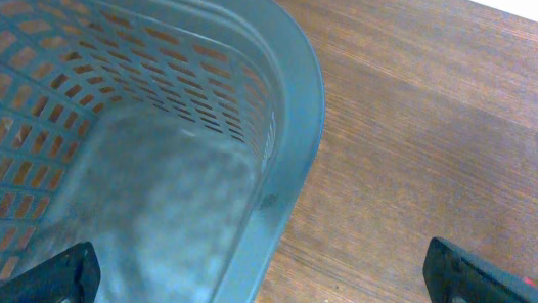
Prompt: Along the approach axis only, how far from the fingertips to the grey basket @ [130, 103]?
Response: around 33.5 centimetres

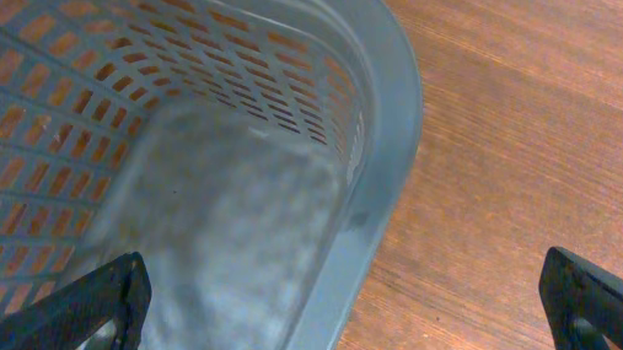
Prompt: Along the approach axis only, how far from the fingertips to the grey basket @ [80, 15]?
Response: around 23.3 centimetres

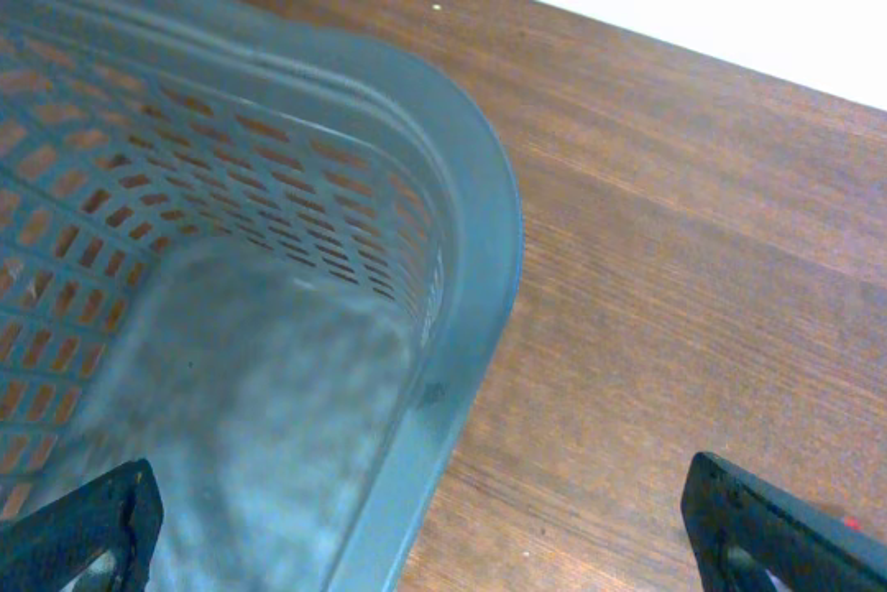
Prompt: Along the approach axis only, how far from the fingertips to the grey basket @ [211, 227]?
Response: around 32.6 centimetres

